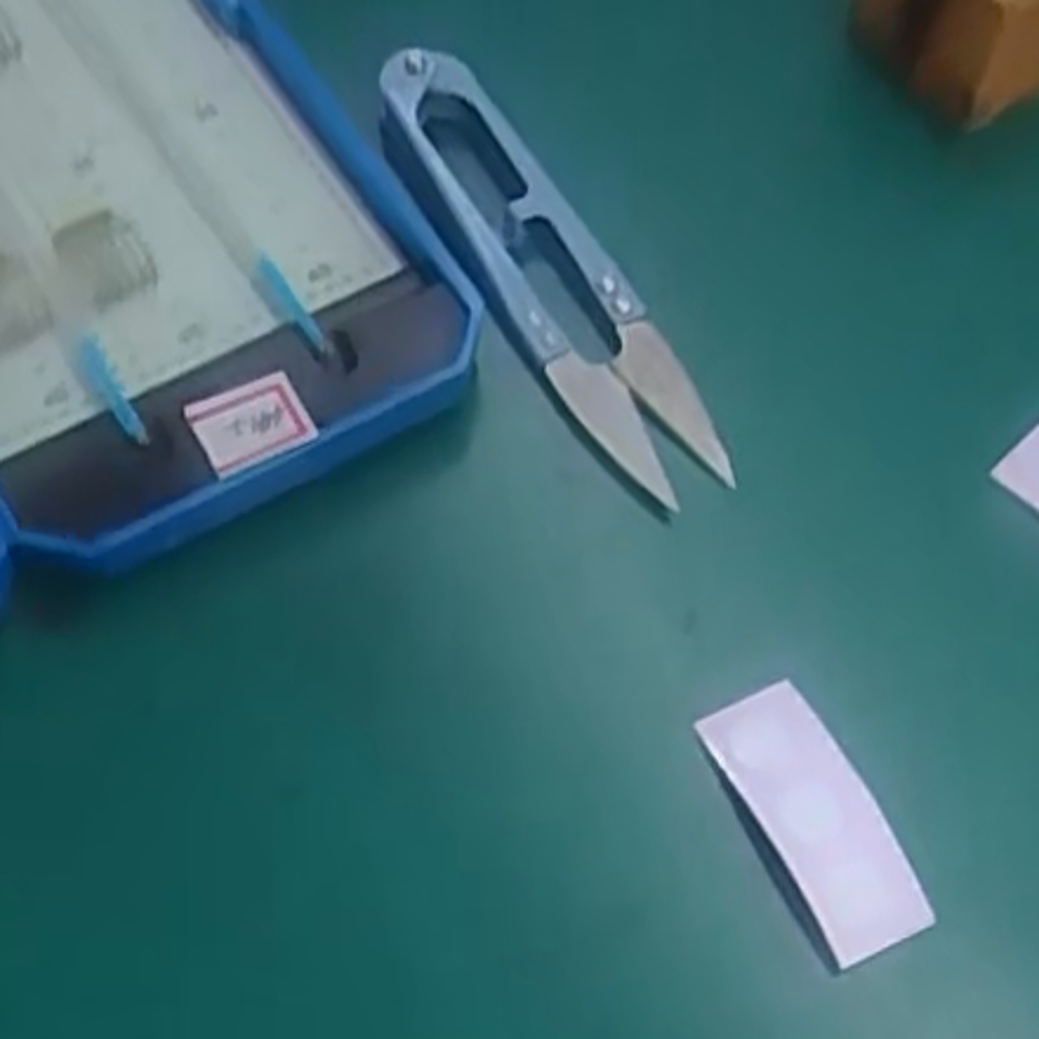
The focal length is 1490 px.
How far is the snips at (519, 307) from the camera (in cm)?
26.7
